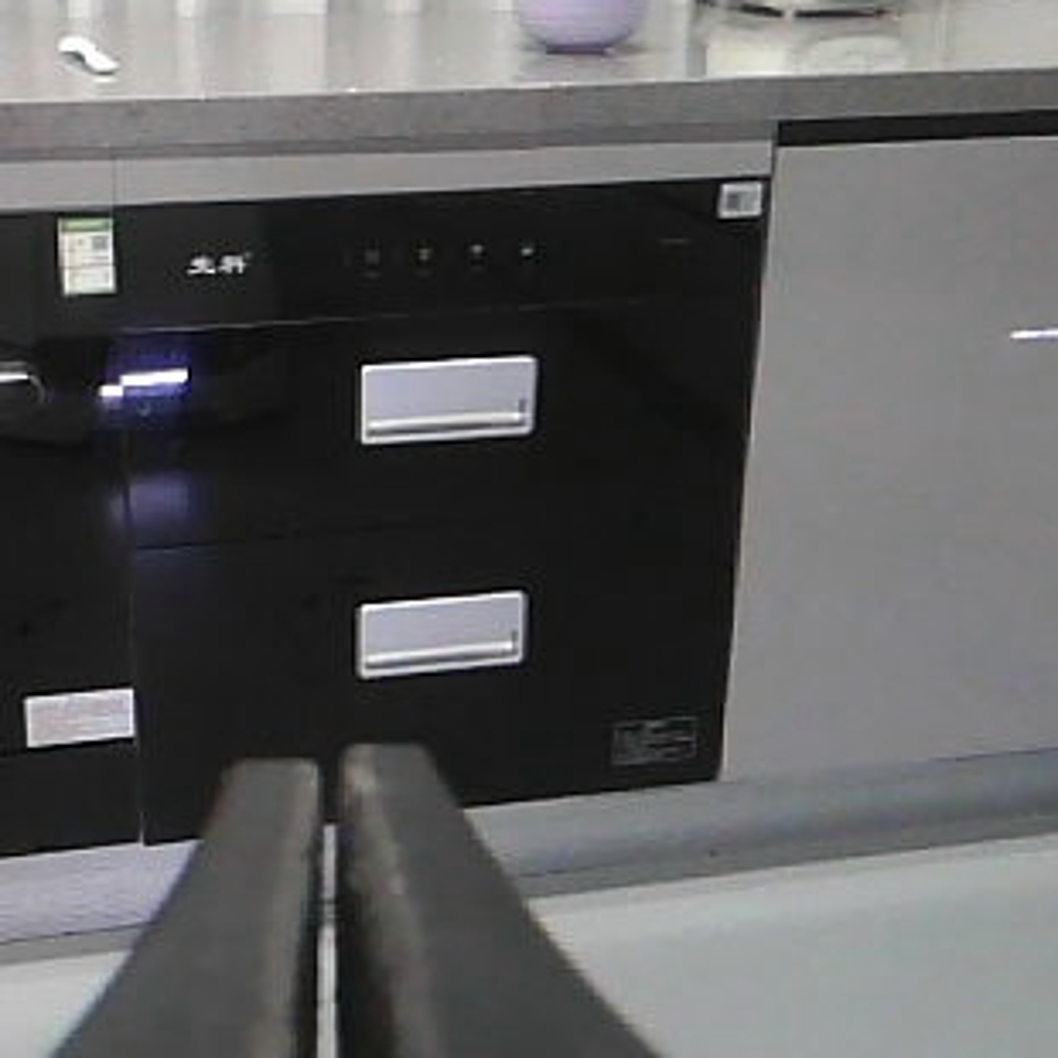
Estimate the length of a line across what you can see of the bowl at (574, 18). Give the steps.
Physical span ≈ 11.0 cm
Edge pixels: (520, 18), (639, 18)
Span in the image = 639 - 520 = 119 px
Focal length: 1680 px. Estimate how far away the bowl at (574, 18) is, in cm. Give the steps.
Depth = focal length · physical span / span in the image = 1680 · 11.0 / 119 = 155.3 cm
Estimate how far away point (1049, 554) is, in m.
1.688
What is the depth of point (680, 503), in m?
1.588
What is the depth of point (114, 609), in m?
1.504
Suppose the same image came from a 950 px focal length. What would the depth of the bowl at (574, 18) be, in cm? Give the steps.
Depth = focal length · physical span / span in the image = 950 · 11.0 / 119 = 87.8 cm
